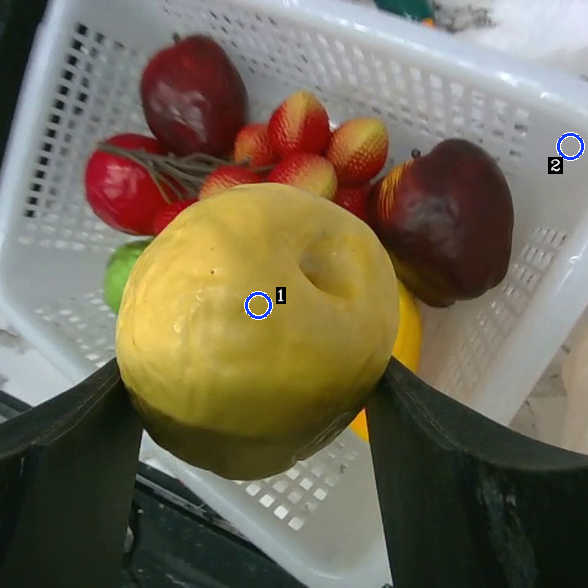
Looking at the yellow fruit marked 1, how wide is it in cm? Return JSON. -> {"estimate_cm": 6.4}
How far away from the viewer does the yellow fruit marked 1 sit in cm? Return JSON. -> {"estimate_cm": 9.7}
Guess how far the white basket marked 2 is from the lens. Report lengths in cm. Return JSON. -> {"estimate_cm": 19.5}
